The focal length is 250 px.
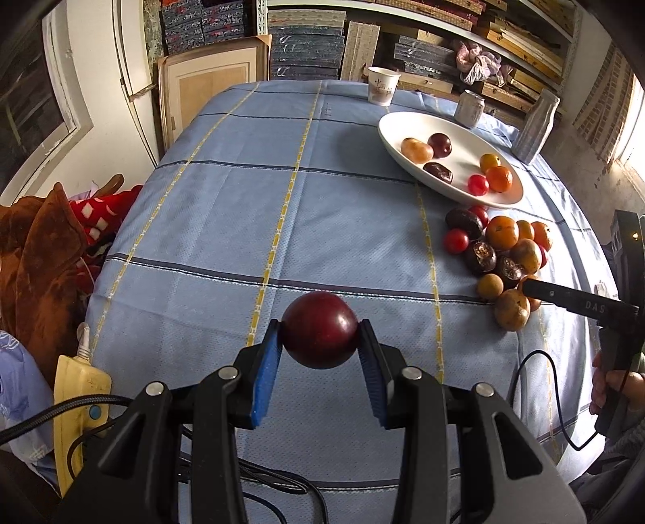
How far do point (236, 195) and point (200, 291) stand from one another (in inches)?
4.89

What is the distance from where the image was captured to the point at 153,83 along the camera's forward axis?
2.920ft

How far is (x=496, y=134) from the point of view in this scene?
0.48m

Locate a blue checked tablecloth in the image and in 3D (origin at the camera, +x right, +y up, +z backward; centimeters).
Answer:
(226, 226), at (-9.7, 4.1, -24.4)

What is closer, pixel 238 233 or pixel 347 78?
pixel 238 233

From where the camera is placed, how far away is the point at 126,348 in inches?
6.43

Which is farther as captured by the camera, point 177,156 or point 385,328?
point 177,156

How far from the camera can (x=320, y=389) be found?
0.552 ft

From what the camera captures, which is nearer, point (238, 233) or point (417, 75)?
point (238, 233)

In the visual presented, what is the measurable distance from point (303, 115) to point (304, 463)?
0.50 meters

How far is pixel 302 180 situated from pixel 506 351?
0.979 feet

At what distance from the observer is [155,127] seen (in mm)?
1084

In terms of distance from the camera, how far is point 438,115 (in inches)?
18.64

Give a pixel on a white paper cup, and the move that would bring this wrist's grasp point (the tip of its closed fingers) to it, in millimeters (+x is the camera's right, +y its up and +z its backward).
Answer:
(382, 86), offset (135, 418, -286)

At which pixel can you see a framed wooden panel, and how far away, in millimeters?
(210,93), 981 millimeters

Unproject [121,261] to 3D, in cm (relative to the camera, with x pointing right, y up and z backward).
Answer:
(-21.4, 0.5, -20.7)

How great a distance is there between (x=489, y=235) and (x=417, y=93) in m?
0.51

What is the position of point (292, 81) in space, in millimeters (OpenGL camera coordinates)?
(-69, 478, -512)

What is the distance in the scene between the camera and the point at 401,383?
0.245 feet

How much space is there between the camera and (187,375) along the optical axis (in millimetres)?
163
